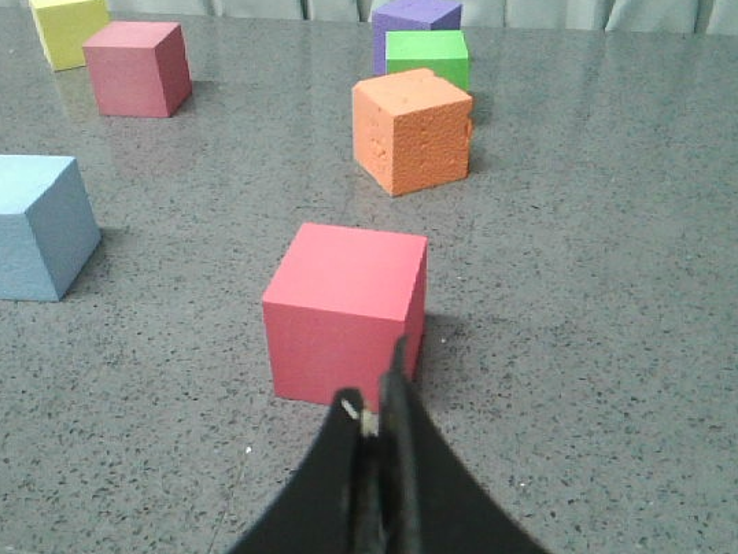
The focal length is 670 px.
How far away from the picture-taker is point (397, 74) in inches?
18.55

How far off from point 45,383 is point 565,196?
1.084ft

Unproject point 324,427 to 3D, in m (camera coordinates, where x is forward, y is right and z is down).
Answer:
(0.098, -0.006, 0.022)

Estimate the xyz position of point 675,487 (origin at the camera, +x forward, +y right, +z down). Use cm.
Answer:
(27.9, 12.3, 8.5)

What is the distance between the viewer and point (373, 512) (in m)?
0.10

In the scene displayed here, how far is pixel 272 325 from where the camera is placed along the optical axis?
290 millimetres

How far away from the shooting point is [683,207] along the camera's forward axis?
440mm

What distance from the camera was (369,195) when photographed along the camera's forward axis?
0.46 m

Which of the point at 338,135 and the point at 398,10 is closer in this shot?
the point at 338,135

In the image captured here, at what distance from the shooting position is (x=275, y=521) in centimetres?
7.6

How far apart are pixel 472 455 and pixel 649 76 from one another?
1.509ft

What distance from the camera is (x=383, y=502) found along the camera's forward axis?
102 mm

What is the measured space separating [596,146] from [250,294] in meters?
0.29

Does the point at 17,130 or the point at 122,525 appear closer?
the point at 122,525

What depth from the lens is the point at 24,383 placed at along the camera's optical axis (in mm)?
330

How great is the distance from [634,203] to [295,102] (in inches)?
11.61

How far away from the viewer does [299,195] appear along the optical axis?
461mm

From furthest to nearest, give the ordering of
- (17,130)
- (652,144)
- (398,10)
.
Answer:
(398,10) > (17,130) > (652,144)

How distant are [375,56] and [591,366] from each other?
1.285 ft

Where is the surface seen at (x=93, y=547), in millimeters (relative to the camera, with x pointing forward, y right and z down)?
(263, -105, 103)

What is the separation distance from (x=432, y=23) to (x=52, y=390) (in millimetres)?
416

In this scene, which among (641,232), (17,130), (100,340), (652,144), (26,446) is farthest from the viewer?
(17,130)

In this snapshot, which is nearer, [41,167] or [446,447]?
[446,447]
